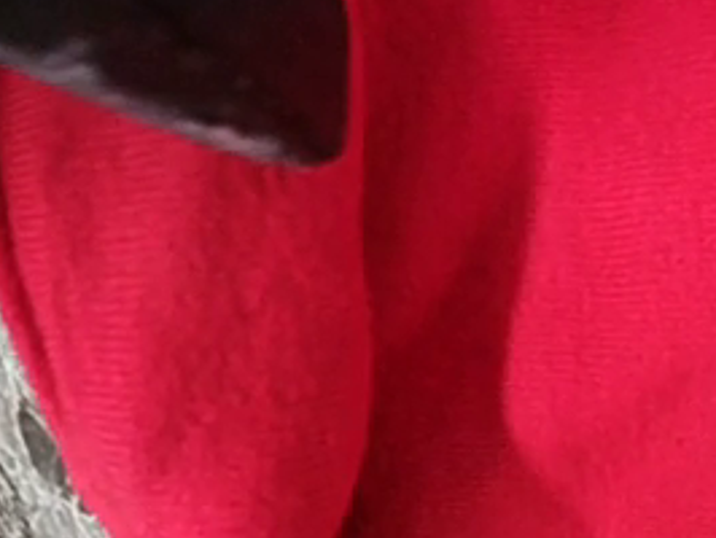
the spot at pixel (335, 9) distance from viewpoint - 6.3 cm
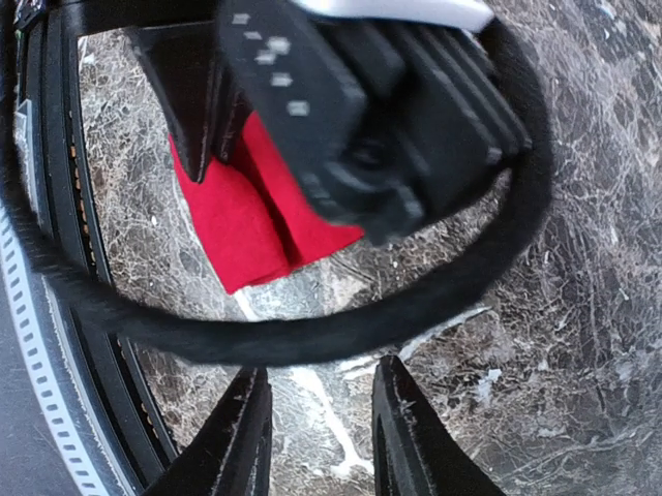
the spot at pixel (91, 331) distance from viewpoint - 18.5 cm
